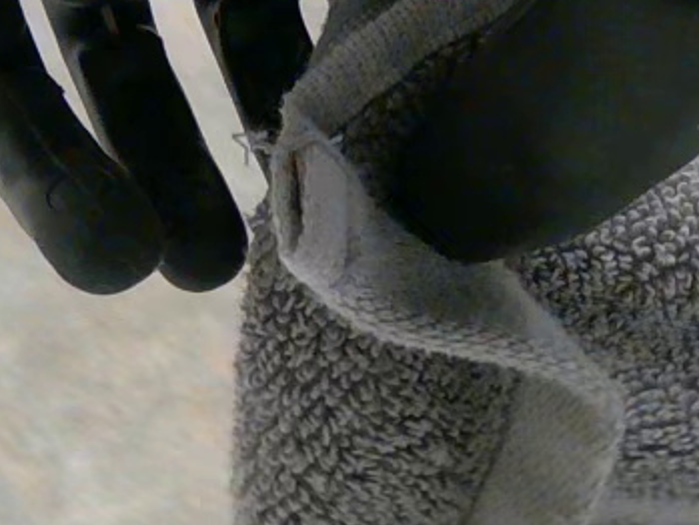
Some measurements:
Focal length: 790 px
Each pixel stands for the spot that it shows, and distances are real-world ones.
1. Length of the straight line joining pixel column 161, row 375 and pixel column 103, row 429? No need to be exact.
7 cm or so.
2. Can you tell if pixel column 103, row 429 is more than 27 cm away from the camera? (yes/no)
yes
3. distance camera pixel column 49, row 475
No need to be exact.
About 64 cm.
